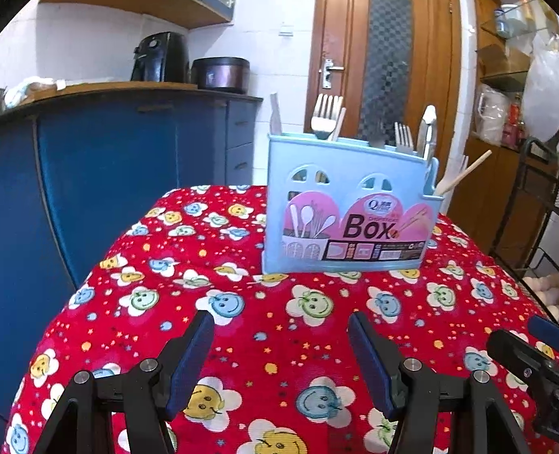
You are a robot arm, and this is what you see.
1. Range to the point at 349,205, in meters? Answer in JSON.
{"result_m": 0.214}
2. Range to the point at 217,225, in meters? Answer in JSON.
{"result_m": 0.352}
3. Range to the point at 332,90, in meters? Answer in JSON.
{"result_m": 1.210}
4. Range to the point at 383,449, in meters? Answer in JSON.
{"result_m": 0.093}
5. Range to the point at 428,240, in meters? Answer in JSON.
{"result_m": 0.250}
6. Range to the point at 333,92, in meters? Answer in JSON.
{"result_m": 1.213}
